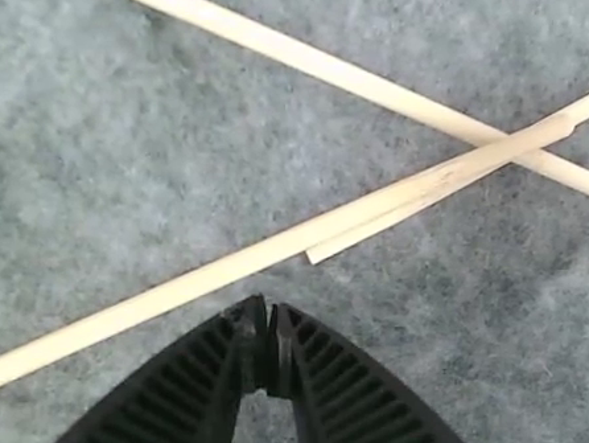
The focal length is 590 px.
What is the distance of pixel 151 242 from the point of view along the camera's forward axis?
136 millimetres

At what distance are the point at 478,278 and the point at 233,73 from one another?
81mm

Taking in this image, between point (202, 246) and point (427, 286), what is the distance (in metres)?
0.058

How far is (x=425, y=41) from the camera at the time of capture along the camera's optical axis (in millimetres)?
149

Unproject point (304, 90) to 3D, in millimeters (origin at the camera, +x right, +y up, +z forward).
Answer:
(2, 31, 142)

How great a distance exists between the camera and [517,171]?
0.513ft

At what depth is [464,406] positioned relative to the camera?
154 mm

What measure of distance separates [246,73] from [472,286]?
0.257 feet

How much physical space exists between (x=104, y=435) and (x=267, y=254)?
0.061 meters

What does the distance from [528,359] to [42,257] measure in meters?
0.123

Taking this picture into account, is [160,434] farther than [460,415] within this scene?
No

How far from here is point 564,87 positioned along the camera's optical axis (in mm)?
158

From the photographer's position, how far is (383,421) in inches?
3.66

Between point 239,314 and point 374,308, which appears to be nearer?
point 239,314

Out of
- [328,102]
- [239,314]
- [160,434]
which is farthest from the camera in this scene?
[328,102]

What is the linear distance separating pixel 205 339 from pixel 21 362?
44 millimetres

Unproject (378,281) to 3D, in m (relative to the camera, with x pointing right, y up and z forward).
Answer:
(0.021, -0.015, 0.148)

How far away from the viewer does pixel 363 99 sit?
14.6 centimetres

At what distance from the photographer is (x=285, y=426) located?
0.471 ft

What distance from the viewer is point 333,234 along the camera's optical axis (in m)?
0.144

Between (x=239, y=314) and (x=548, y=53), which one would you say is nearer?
(x=239, y=314)

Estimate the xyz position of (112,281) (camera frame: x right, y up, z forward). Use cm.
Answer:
(-4.0, -1.3, 13.4)

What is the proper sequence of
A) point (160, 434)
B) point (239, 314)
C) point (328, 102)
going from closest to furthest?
point (160, 434), point (239, 314), point (328, 102)
